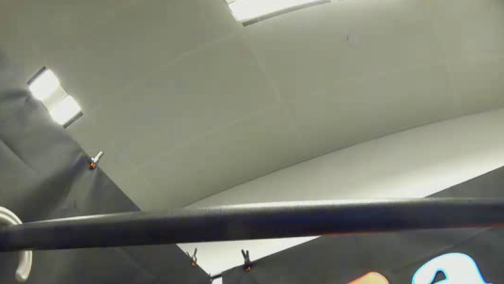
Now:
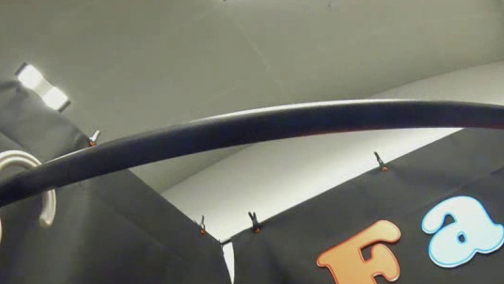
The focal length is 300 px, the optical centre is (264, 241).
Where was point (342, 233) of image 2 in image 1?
[332, 281]
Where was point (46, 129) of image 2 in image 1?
[49, 145]
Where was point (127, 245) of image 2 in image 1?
[114, 273]
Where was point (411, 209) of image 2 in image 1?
[403, 262]
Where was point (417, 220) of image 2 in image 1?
[407, 274]
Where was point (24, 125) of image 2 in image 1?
[28, 139]
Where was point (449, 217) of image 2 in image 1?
[441, 274]
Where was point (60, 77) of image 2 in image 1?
[76, 86]
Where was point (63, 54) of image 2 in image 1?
[83, 63]
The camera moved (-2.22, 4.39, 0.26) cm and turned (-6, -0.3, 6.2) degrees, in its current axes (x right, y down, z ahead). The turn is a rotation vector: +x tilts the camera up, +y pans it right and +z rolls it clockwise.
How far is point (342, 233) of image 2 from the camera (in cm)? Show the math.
In image 1: (332, 281)
Lens distortion: too large to triangulate
Estimated depth ≈ 91.4 cm
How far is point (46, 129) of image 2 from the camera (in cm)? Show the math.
In image 1: (49, 145)
Lens distortion: too large to triangulate
Estimated depth ≈ 53.1 cm
